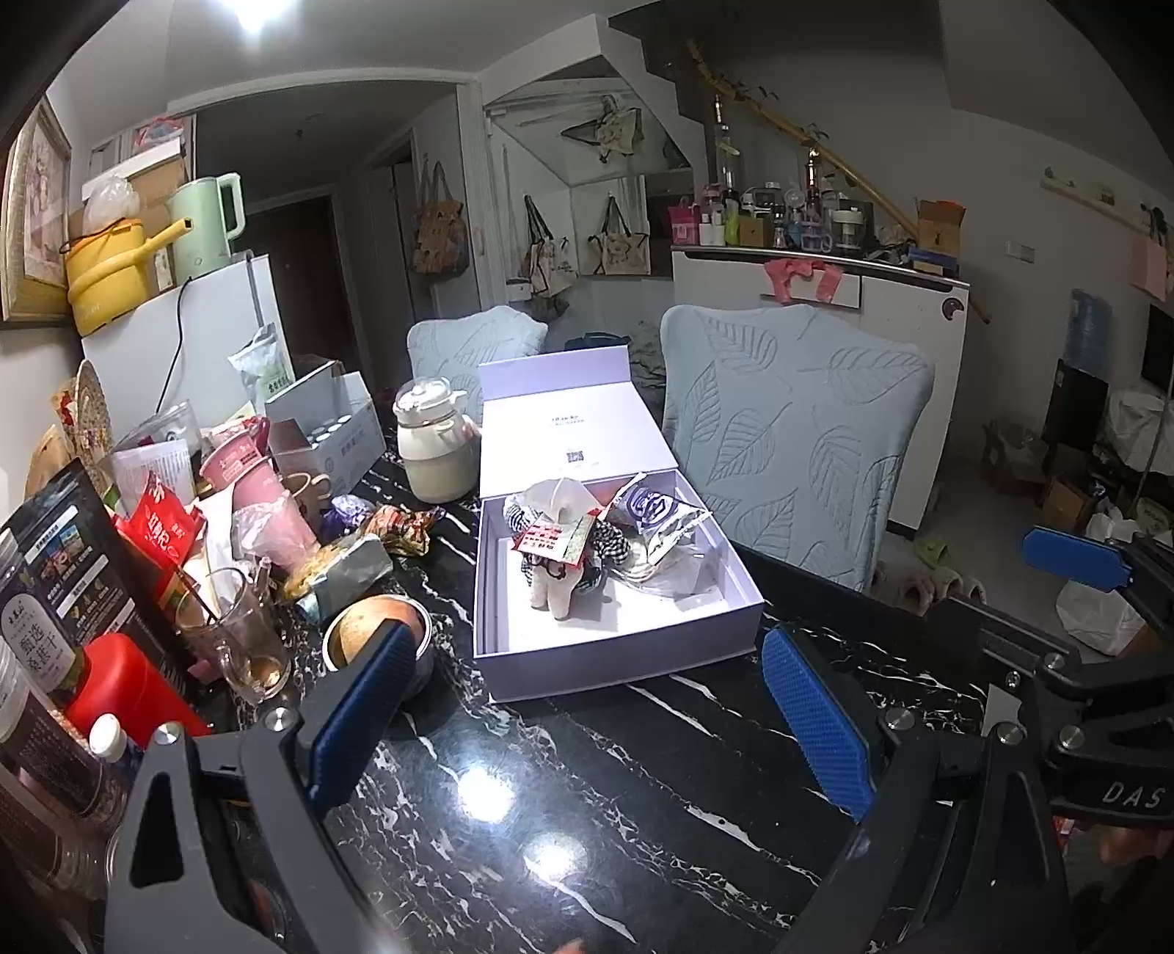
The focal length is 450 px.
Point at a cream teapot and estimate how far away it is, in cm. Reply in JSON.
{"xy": [433, 448], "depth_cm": 54.3}
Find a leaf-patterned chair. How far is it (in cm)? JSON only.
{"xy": [792, 433], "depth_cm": 62.4}
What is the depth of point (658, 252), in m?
2.484
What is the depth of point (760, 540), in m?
0.662
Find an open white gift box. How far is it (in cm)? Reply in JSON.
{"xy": [616, 653], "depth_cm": 31.7}
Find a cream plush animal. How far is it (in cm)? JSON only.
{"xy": [554, 587], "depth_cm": 39.3}
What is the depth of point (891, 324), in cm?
118.0
